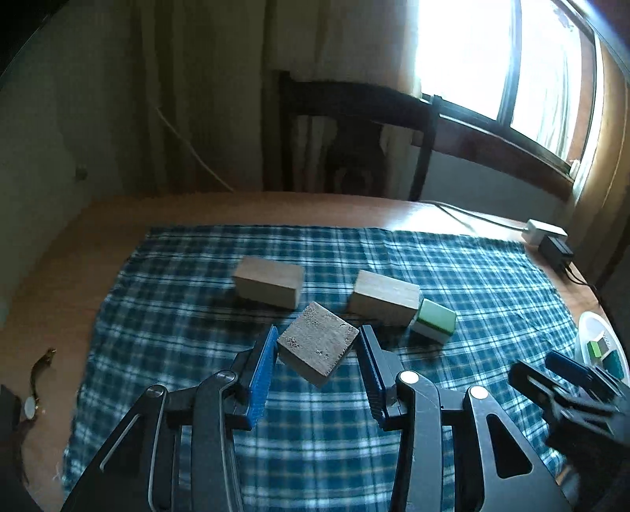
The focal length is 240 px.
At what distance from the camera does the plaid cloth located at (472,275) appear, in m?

0.271 m

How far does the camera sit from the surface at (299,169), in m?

0.595 m

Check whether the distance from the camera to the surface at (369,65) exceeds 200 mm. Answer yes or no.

Yes

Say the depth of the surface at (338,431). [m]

0.142 m

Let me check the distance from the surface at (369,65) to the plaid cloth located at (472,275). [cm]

51.2 cm

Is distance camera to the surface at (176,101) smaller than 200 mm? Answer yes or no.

No

